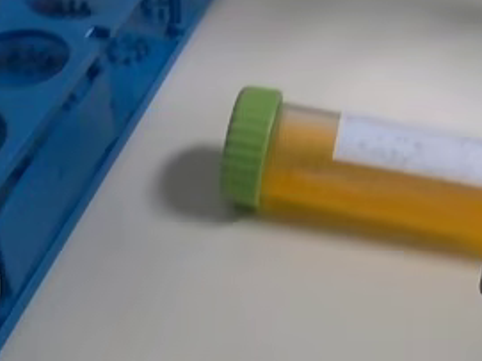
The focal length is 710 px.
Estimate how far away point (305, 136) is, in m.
0.197
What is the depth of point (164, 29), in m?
0.268
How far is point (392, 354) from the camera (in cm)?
17.2
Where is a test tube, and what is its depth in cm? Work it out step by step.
Position in the image: (360, 173)
Edge pixels: (436, 246), (460, 135)
Span in the image = sqrt((460 - 436)**2 + (246 - 135)**2) = 114 px
Real span ~ 3.2 cm
Distance from the camera = focal length * real span / span in the image = 710 * 3.2 / 114 = 19.9 cm
